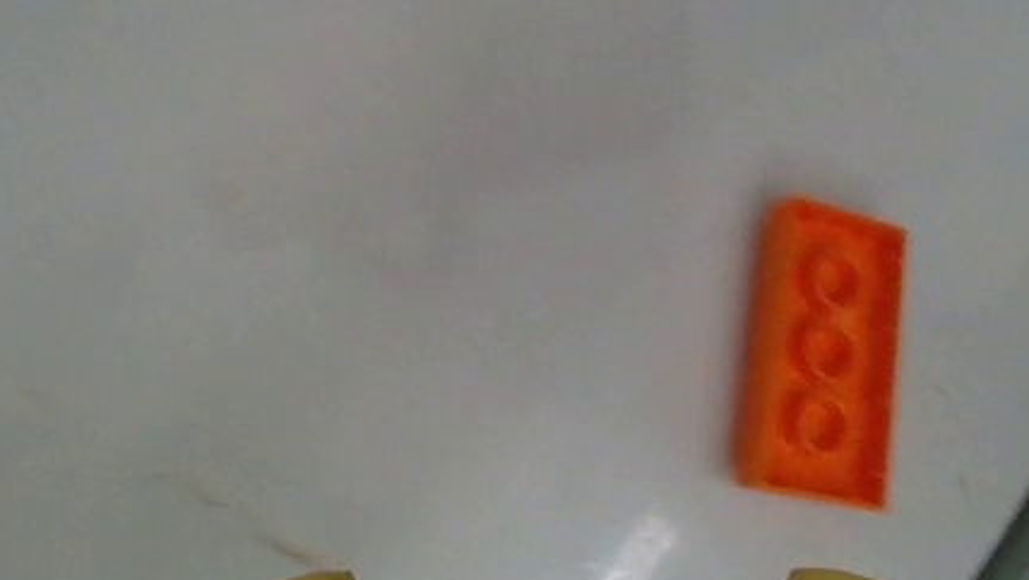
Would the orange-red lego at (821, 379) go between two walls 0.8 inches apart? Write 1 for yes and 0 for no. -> 0
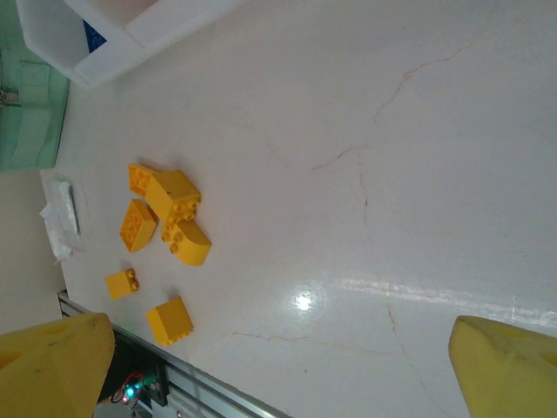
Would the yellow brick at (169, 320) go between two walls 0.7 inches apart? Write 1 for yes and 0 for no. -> 0
